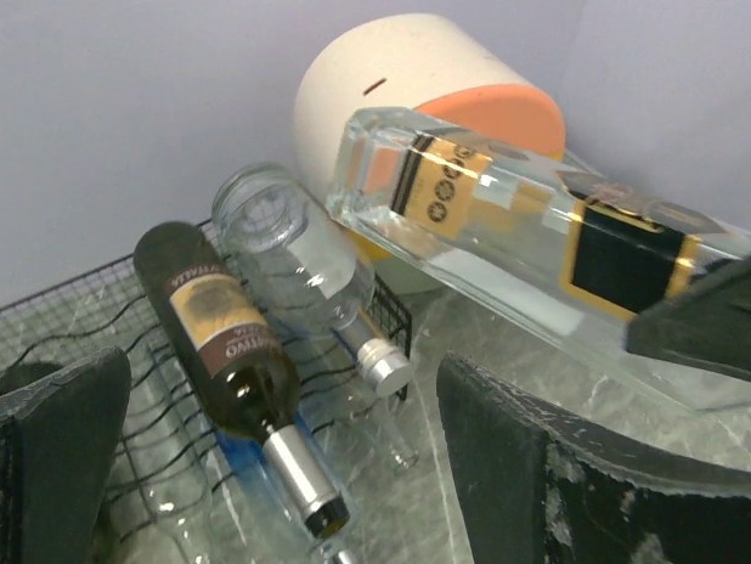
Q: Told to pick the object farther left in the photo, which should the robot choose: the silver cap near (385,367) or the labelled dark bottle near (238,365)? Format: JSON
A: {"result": "the labelled dark bottle"}
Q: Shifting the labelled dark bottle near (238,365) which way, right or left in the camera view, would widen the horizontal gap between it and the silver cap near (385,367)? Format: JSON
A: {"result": "left"}
